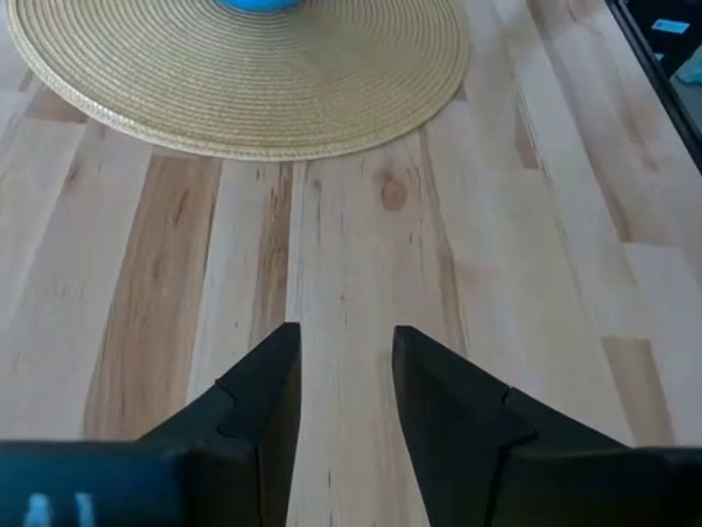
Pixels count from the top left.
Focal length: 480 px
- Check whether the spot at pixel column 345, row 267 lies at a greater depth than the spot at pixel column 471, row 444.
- yes
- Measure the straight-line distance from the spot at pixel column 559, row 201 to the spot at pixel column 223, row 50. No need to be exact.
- 29 centimeters
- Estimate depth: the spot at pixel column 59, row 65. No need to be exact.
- 33 centimeters
